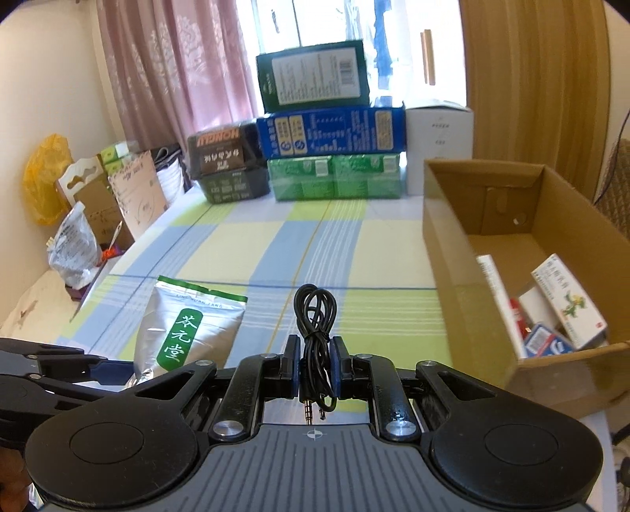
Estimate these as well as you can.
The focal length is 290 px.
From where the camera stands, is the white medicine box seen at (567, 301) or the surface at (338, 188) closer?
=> the white medicine box seen at (567, 301)
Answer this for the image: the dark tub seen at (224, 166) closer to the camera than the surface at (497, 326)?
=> no
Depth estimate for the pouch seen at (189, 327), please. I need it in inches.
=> approx. 7.8 in
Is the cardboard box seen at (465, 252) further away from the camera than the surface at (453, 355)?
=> no
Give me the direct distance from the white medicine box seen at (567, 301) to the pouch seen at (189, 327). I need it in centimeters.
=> approx. 35.1 cm
